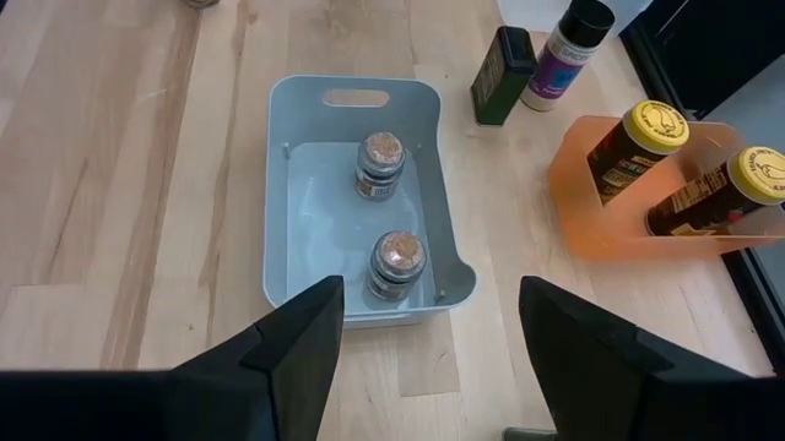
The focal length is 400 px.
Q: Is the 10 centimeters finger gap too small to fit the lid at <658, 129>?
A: No.
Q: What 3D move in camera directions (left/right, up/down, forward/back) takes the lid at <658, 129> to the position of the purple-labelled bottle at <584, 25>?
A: Left: 3.4 centimeters, then up: 10.8 centimeters, then forward: 5.0 centimeters.
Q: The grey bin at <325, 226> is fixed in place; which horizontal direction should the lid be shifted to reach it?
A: Left.
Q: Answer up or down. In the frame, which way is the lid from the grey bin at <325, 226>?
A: Up.
